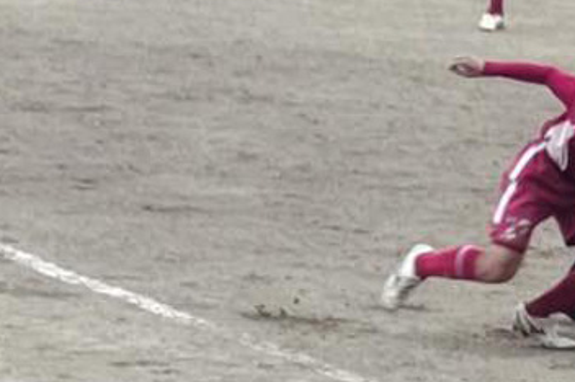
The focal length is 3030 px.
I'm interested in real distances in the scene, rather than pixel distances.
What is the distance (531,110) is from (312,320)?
7.24 meters

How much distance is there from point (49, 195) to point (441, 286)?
103 inches

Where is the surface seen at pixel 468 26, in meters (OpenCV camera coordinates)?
(1.46, -1.33, 24.44)

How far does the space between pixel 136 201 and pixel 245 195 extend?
621 mm

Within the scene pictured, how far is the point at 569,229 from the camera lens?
11678mm

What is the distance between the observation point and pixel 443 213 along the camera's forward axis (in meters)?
15.2

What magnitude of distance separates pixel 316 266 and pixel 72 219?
150 cm

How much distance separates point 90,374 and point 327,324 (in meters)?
1.58

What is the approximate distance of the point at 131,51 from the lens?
70.4 feet

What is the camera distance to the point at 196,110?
18537mm

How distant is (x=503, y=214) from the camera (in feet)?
38.5

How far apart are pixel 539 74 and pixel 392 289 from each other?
1504 mm

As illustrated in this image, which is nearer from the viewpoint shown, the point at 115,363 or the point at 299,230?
the point at 115,363

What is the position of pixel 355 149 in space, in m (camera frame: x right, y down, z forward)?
(0.38, -0.24, 17.17)

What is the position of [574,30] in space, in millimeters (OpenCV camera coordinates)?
(2326, -1305, 24486)

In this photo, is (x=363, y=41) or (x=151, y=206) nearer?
(x=151, y=206)

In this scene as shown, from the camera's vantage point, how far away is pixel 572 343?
39.0ft

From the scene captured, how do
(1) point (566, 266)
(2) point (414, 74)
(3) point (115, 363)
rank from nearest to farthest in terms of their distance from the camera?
1. (3) point (115, 363)
2. (1) point (566, 266)
3. (2) point (414, 74)

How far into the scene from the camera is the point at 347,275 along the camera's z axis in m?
13.3

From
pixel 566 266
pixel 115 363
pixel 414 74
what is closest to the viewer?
pixel 115 363

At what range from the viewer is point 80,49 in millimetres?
21448

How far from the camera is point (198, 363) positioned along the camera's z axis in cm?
1108
